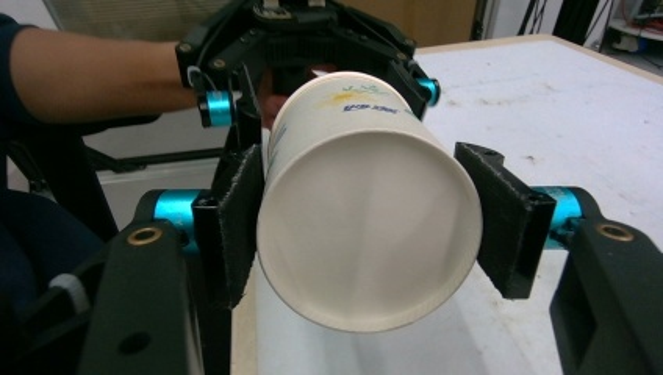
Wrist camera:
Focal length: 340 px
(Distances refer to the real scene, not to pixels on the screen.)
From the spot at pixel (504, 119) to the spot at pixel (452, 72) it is 14.2 cm.
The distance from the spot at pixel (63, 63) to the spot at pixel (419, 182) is 34.6 cm.
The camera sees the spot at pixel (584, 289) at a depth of 6.6 cm.
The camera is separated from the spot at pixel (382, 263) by 8.3 cm.
